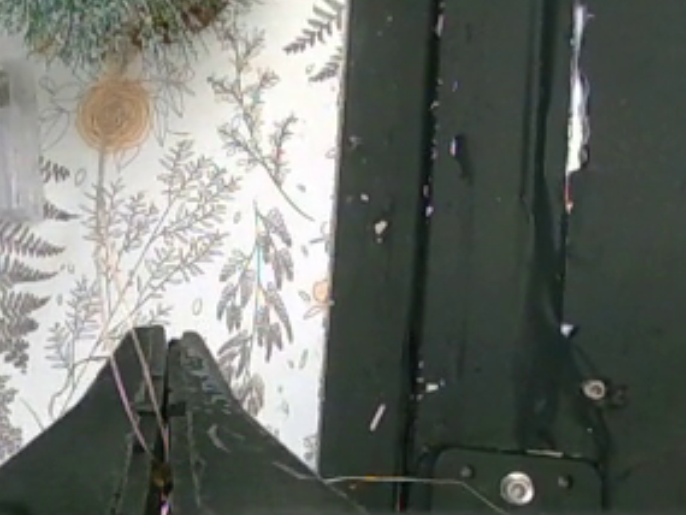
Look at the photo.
Query: What's the 3D distance pixel (x=468, y=97) to pixel (x=439, y=472)? Roughly is fine.
Result: 17 centimetres
Query: Quick check: how far is pixel (x=381, y=107) from pixel (x=436, y=10)? Roughly is fine.
Result: 5 centimetres
Query: How far does pixel (x=107, y=83) lie from the point of view of this shot? Roughly is fine.
Result: 46 centimetres
Query: Please report the distance between the lens and pixel (x=468, y=97). Roughly is fine.
Result: 45 centimetres
